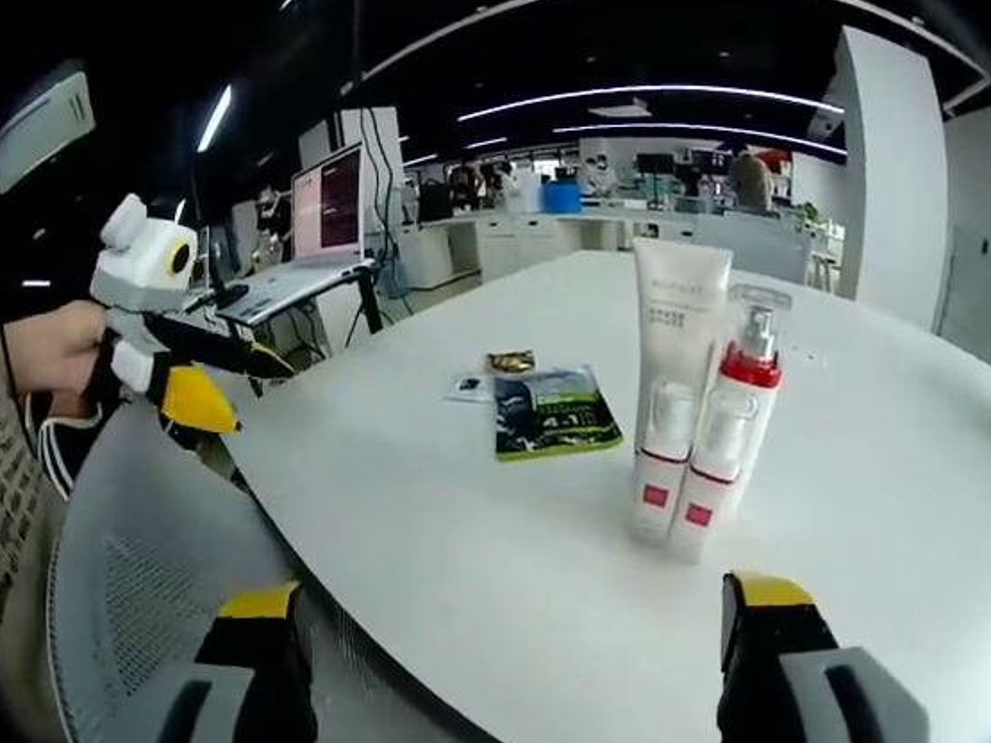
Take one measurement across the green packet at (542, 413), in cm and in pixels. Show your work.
Physical span ≈ 11.7 cm
Edge pixels: (496, 417), (610, 409)
Apparent span = √((610 − 496)² + (417 − 409)²) = 114 px
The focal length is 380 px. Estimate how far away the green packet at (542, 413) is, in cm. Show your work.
Distance = focal length × physical span / apparent span = 380 × 11.7 / 114 = 39.0 cm
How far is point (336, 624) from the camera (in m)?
0.206
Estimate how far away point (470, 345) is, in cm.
55.5
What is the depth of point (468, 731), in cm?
14.9
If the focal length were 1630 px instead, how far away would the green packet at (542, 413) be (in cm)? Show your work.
Distance = focal length × physical span / apparent span = 1630 × 11.7 / 114 = 167.3 cm
